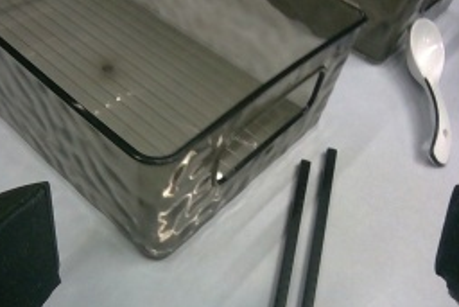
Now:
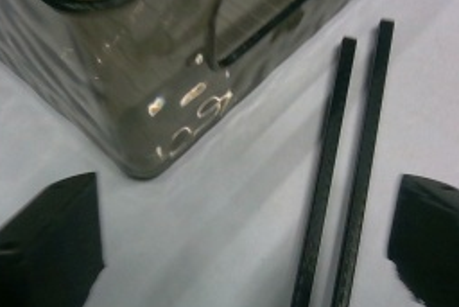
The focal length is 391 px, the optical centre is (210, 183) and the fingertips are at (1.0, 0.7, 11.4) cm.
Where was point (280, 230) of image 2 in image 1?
[256, 300]
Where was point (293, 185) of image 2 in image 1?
[265, 267]
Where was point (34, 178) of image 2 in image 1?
[72, 255]
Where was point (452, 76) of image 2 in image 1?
[378, 191]
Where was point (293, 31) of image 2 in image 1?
[267, 155]
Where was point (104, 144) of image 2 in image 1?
[131, 232]
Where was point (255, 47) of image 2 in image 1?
[241, 169]
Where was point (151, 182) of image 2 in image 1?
[161, 261]
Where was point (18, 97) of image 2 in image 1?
[61, 191]
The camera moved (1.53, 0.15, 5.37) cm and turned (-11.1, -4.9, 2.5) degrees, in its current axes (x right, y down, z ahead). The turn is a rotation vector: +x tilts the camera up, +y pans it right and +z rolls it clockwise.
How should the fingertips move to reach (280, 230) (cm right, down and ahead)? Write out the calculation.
Same point in image 1: (256, 300)
Lens distortion: small, but the point shifts too little to triangulate reliably
Depth by eye: about 13.4 cm
Right of the camera = (x - centre x) * depth / focal length = (280 - 210) * 13.4 / 391 = 2.4 cm
Down from the camera = (y - centre y) * depth / focal length = (230 - 183) * 13.4 / 391 = 1.6 cm
From the fingertips = (right, down, depth) - fingertips = (2.4, 1.6, 13.4) - (1.0, 0.7, 11.4) = (1.4, 0.9, 2.0) cm
Would closing now pinch that exact spot? no
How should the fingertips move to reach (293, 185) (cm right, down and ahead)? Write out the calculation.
Same point in image 1: (265, 267)
Lens distortion: small
Corrected for the turn = (265, 267) rotated by (11.1, 4.9, -2.5) degrees = (300, 188)
Parallax in x = 300 - 293 = 7 px, too small to triangulate
Depth by eye: about 14.2 cm
Right of the camera = (x - centre x) * depth / focal length = (293 - 210) * 14.2 / 391 = 3.0 cm
Down from the camera = (y - centre y) * depth / focal length = (185 - 183) * 14.2 / 391 = 0.1 cm
From the fingertips = (right, down, depth) - fingertips = (3.0, 0.1, 14.2) - (1.0, 0.7, 11.4) = (2.0, -0.6, 2.8) cm
Would closing now pinch that exact spot? no
